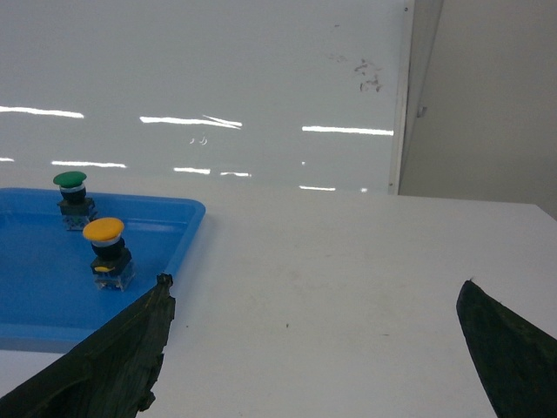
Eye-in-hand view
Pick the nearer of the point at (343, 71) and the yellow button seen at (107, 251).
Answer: yellow button seen at (107, 251)
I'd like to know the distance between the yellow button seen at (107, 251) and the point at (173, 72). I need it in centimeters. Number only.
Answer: 40.6
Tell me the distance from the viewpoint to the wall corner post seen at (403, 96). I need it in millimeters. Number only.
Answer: 637
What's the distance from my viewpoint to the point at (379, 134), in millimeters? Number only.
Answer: 649
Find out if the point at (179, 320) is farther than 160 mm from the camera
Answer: Yes.
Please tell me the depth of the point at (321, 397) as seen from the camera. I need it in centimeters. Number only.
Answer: 29.9
